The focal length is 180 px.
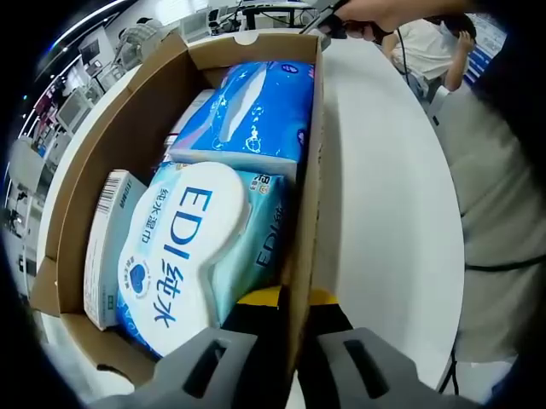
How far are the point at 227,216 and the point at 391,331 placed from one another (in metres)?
0.153

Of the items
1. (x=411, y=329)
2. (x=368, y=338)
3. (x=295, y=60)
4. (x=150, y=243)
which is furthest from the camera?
(x=295, y=60)

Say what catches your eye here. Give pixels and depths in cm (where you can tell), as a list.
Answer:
- open cardboard box (129,162)
- slim white carton (107,247)
- blue packet (256,111): 11.1 cm
- white-and-blue wipes pack (192,256): 7.2 cm

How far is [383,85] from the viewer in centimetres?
22.2

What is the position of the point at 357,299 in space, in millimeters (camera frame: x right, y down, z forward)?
(56, 69, 116)

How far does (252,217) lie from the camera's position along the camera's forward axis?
8.7 cm

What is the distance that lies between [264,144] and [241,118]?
30 mm

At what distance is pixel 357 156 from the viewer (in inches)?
6.40

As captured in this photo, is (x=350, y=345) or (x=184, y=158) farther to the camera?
(x=184, y=158)

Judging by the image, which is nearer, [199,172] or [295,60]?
[199,172]

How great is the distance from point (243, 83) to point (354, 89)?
0.177 metres

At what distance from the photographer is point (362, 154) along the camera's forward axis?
6.44 inches

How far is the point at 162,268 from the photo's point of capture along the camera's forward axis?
2.76 inches

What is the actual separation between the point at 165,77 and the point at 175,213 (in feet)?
0.508

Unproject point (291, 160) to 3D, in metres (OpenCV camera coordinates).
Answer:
(0.005, -0.027, 0.100)

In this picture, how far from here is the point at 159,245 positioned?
0.075m

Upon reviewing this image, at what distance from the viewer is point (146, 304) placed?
63mm

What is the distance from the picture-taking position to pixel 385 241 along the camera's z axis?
5.19 inches
